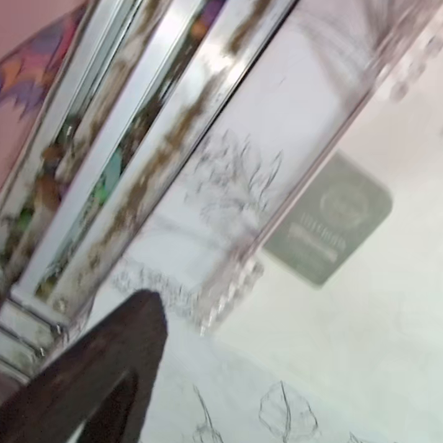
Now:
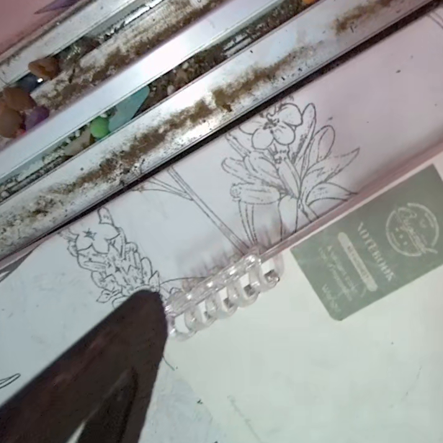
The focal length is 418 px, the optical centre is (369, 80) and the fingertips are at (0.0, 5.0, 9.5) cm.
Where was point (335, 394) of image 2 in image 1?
[343, 336]
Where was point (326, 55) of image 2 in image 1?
[233, 78]
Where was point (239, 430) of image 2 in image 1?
[287, 372]
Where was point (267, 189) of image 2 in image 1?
[228, 205]
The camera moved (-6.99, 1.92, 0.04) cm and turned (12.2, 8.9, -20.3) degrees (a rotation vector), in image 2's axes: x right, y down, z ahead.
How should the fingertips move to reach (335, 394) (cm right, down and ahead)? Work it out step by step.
Same point in image 1: (343, 336)
Lens distortion: small
Without the rotation = (343, 336) rotated by (-12.2, -8.9, 20.3) degrees = (141, 448)
Disparity in x = 141 − 335 = -194 px
Pixels from centre = 141 − 369 = -228 px
Depth = (focal length × move right − pixels from centre × move ahead) / disparity = (418 × (-6.99) − (-228) × 0.04) / (-194) = (-2921.82 − (-9.12)) / (-194) = -2912.7 / (-194) = 15.0 cm
Right of the camera ≈ -1.2 cm
Down from the camera ≈ 10.6 cm
Offset = (right, down, depth) − fingertips = (-1.2, 10.6, 15.0) − (0.0, 5.0, 9.5) = (-1.2, 5.6, 5.5) cm
Would the fingertips close on that exact spot? no
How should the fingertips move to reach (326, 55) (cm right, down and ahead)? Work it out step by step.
Same point in image 1: (233, 78)
Lens distortion: small
Without the rotation = (233, 78) rotated by (-12.2, -8.9, 20.3) degrees = (150, 106)
Disparity in x = 150 − 326 = -176 px
Pixels from centre = 150 − 369 = -219 px
Depth = (focal length × move right − pixels from centre × move ahead) / disparity = (418 × (-6.99) − (-219) × 0.04) / (-176) = (-2921.82 − (-8.76)) / (-176) = -2913.06 / (-176) = 16.6 cm
Right of the camera = (x − centre x) × depth / focal length = (326 − 369) × 16.6 / 418 = -1.7 cm
Down from the camera = (y − centre y) × depth / focal length = (55 − 80) × 16.6 / 418 = -1.0 cm
Offset = (right, down, depth) − fingertips = (-1.7, -1.0, 16.6) − (0.0, 5.0, 9.5) = (-1.7, -6.0, 7.1) cm
Would the fingertips close on that exact spot? no
